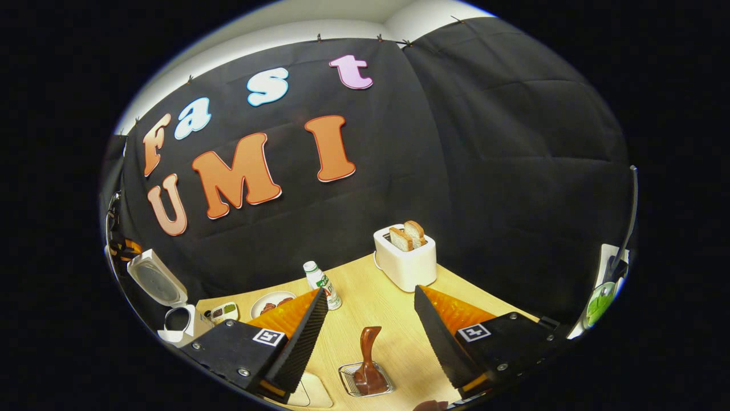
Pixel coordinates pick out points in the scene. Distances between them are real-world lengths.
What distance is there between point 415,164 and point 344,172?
34.1 cm

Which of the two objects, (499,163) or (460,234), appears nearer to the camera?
(499,163)

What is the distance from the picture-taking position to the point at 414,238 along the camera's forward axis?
1.465ft

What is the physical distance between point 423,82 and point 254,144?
894 mm

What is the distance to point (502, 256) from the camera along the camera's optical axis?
63.5 cm

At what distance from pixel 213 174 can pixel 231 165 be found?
0.094 metres

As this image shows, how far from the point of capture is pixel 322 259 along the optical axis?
76.9 cm

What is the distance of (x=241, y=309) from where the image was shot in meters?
0.478

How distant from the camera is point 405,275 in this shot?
431 millimetres

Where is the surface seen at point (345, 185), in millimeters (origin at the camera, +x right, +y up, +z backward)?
(-86, 115, -730)

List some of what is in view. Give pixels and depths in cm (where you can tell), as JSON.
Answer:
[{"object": "tabletop", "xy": [393, 331], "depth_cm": 33.5}, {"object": "wooden spoon", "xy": [368, 357]}, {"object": "toaster", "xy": [405, 259], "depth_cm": 40.9}, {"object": "chopstick holder", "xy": [365, 379]}, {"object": "bottle", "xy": [321, 283]}]

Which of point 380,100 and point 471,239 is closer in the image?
point 380,100

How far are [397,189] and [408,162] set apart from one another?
0.155 metres

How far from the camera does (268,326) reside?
0.072 metres

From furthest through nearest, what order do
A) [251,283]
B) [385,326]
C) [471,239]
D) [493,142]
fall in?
[471,239]
[251,283]
[493,142]
[385,326]

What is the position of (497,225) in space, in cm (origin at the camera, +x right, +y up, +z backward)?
(56.9, -7.7, -64.4)

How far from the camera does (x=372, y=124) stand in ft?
2.302

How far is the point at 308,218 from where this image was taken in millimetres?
706
